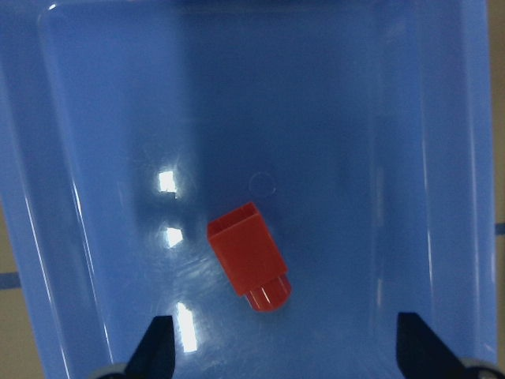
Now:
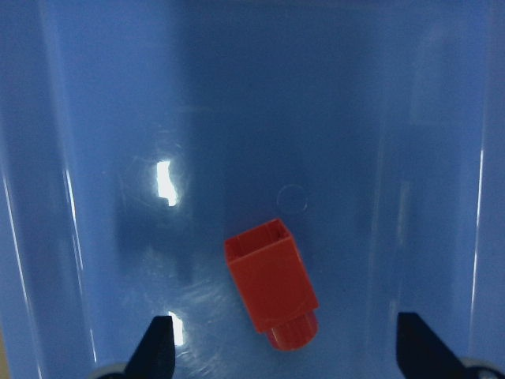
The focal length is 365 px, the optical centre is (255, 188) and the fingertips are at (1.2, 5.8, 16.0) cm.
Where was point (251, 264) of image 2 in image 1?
[226, 238]
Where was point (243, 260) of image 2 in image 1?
[219, 235]
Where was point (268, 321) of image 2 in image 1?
[246, 286]
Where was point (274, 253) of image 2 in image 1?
[244, 228]
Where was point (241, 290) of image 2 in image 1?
[221, 260]
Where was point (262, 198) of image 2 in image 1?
[236, 185]
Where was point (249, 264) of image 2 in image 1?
[225, 238]
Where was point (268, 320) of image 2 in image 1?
[246, 285]
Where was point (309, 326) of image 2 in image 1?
[283, 288]
